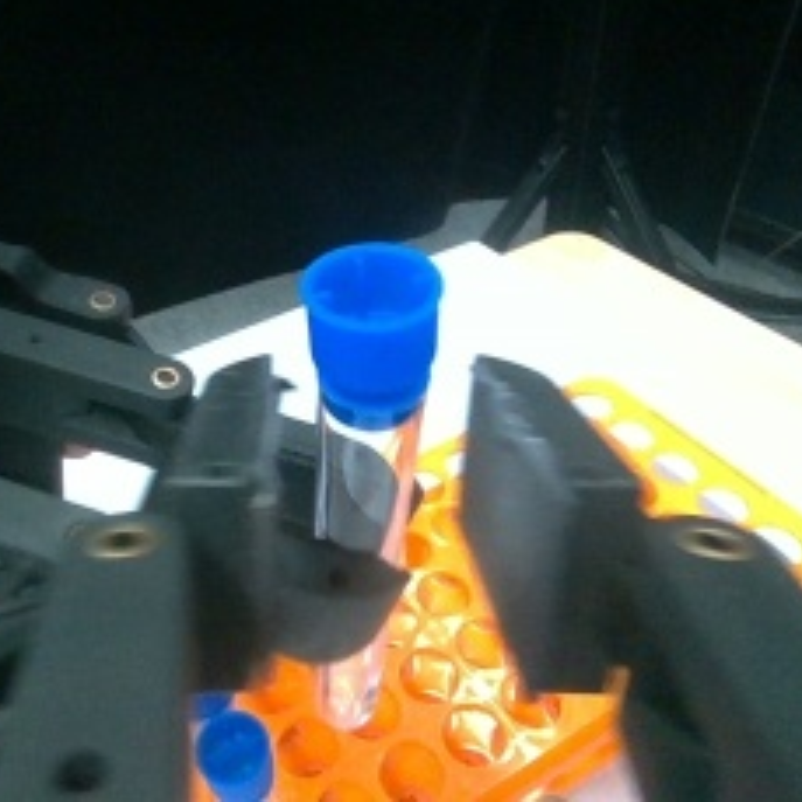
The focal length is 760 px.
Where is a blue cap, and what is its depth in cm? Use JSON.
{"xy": [372, 285], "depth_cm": 9.1}
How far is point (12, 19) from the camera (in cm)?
90.2
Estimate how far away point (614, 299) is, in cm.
50.5
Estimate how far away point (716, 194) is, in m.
1.338
